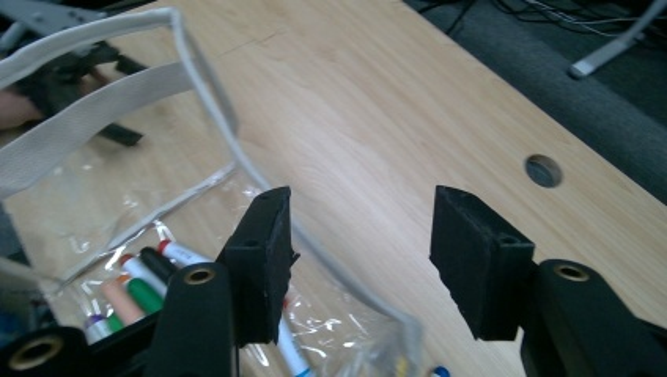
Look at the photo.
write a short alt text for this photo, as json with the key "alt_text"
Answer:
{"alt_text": "black gripper jaws over a light wooden table, next to a clear bag with white trim and colorful markers inside"}
How far would I have to move to get from the markers at (143, 286) to the spot at (641, 54) in a straight line? Answer in a sentence.
Answer:
The Euclidean distance from the markers at (143, 286) to the spot at (641, 54) measures 216.4 centimetres.
Compute the depth of the markers at (143, 286) in camera coordinates. Answer in a sentence.
Answer:
The camera sees the markers at (143, 286) at a depth of 30.7 centimetres.
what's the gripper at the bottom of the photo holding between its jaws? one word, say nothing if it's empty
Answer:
nothing
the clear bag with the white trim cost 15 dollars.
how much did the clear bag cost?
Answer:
15 dollars
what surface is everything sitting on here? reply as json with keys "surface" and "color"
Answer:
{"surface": "wooden table", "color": "light brown"}
Distance from camera to the spot at (479, 36) minus distance to the spot at (228, 57): what is it? Answer in a sentence.
Answer:
The difference in camera distance, the spot at (479, 36) minus the spot at (228, 57), is 106.8 centimetres.
